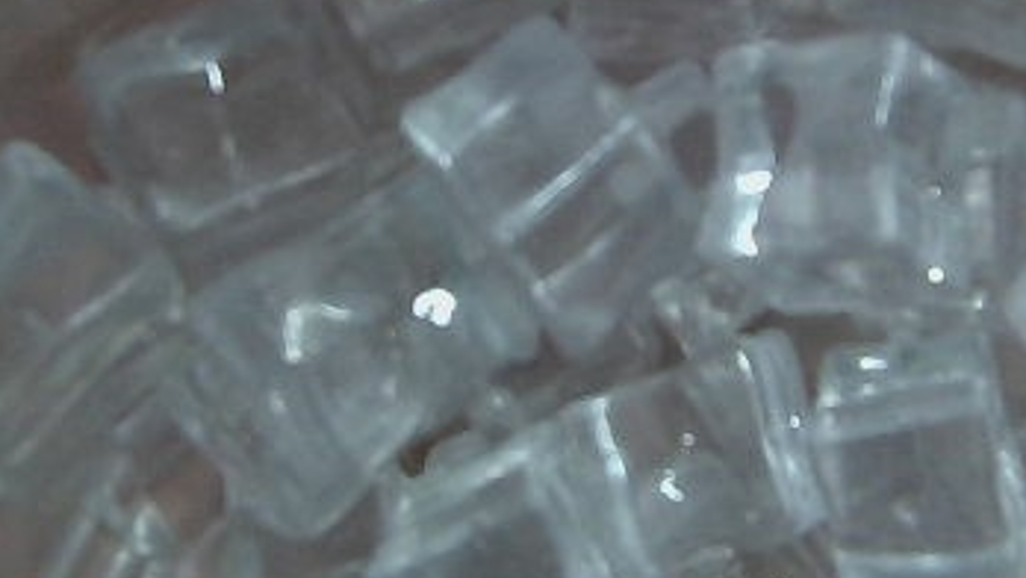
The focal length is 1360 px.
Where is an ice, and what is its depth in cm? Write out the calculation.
Pixel: (915, 455)
Endpoints: (827, 497), (1019, 465)
Apparent span = sqrt((1019 - 827)^2 + (497 - 465)^2) = 195 px
True span ≈ 2.1 cm
Distance from the camera = focal length * true span / apparent span = 1360 * 2.1 / 195 = 14.6 cm
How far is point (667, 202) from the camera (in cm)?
14.0
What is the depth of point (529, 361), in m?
0.145
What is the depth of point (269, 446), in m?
0.142
